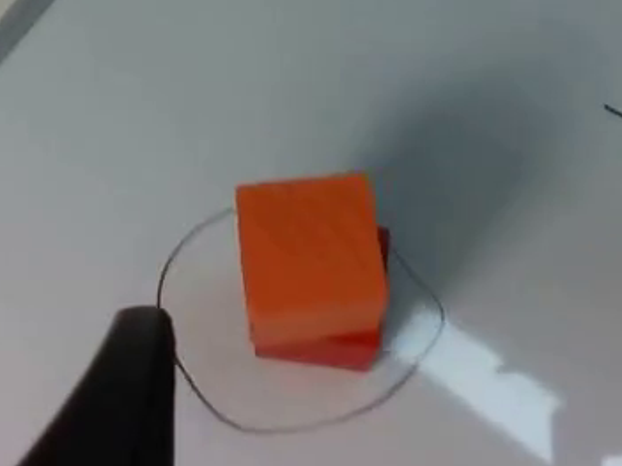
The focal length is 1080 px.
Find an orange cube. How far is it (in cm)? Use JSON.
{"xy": [314, 279], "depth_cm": 37.8}
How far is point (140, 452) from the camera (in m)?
0.081
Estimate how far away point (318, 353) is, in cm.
44.0
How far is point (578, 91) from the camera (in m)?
0.515
